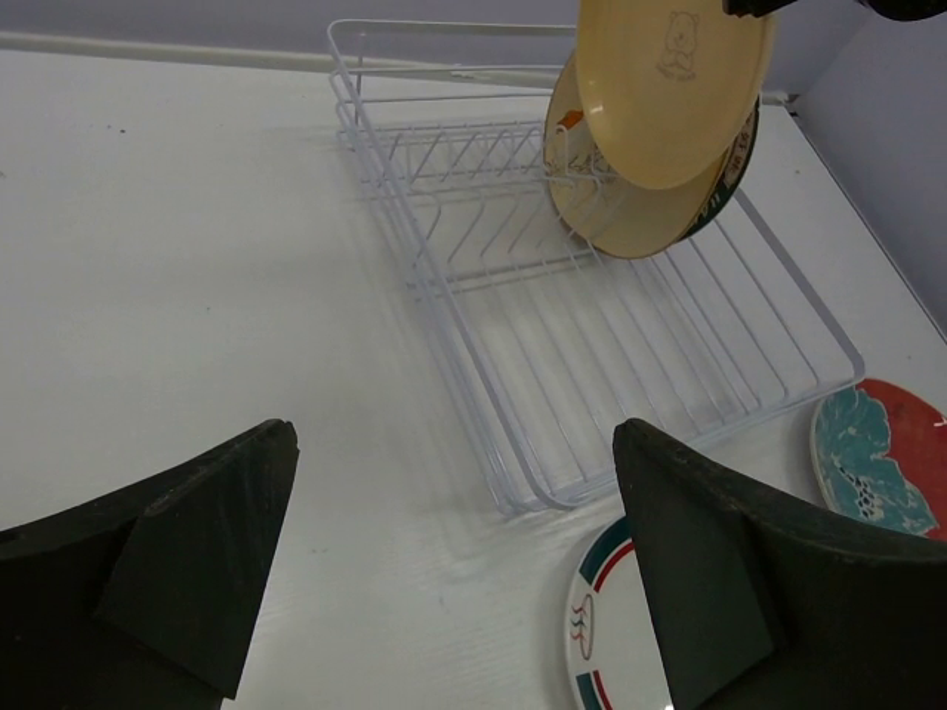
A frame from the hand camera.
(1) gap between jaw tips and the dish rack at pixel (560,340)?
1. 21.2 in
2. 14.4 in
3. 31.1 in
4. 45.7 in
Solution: 2
